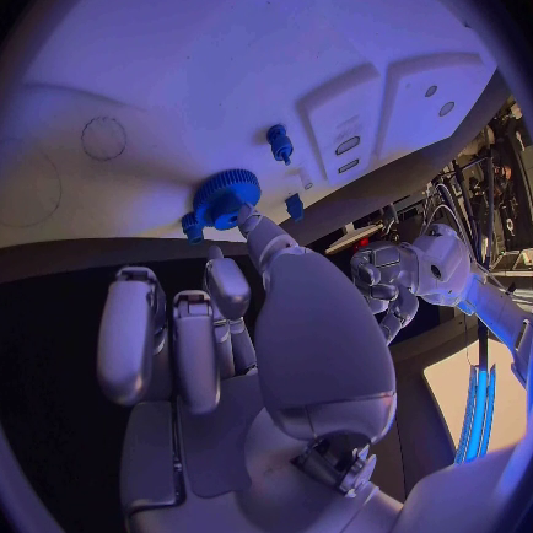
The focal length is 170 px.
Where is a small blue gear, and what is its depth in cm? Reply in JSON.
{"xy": [219, 203], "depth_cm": 12.6}
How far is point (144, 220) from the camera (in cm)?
12.0
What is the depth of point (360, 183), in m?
0.228
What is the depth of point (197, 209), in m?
0.125
